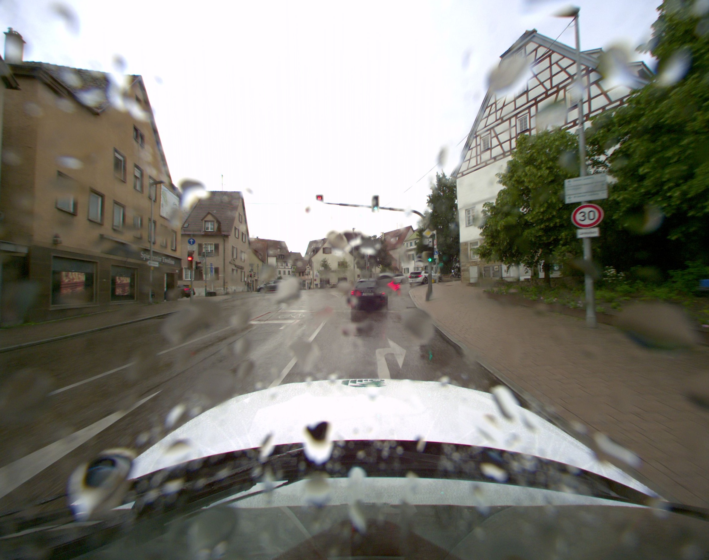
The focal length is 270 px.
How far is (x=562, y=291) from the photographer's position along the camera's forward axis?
11.2m

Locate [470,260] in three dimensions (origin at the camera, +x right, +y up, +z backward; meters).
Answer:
(10.04, 1.59, -23.93)

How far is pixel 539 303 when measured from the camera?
9795mm

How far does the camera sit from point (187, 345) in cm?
625

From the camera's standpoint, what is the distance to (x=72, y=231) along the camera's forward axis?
1177 centimetres

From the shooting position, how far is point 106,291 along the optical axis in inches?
551

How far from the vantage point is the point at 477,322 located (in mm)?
8398

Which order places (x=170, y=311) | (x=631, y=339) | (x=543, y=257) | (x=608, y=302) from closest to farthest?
(x=631, y=339) < (x=608, y=302) < (x=543, y=257) < (x=170, y=311)

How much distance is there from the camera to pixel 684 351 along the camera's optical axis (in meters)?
4.59

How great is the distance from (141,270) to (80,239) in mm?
5237

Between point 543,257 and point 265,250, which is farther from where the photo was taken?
point 265,250

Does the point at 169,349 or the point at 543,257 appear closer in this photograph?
the point at 169,349

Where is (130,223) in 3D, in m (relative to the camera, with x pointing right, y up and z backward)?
(-13.74, 3.28, -15.96)

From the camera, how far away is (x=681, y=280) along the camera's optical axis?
746 cm

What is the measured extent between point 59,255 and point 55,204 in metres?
2.08

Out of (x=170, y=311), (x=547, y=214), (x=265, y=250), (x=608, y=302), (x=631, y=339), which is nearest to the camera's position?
(x=631, y=339)

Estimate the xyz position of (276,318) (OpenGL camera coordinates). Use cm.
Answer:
(-312, -150, -1002)

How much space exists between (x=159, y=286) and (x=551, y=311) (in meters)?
23.7

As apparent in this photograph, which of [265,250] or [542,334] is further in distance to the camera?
[265,250]

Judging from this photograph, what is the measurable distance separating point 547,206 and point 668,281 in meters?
4.31

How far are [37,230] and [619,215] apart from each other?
20.6 meters

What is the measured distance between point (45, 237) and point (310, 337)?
12.1 m

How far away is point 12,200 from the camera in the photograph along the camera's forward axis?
9.91 meters
